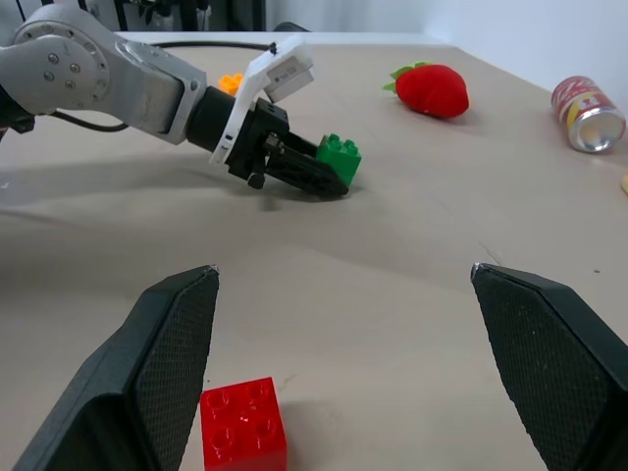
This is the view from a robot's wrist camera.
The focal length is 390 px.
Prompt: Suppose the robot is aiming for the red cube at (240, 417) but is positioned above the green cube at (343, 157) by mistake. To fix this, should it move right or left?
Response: Left.

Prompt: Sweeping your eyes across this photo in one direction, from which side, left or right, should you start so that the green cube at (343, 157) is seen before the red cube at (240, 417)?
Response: Right.

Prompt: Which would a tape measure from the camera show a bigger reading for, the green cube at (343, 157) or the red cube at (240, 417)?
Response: The green cube.

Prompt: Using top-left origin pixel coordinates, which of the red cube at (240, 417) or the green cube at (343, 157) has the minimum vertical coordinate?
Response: The green cube.

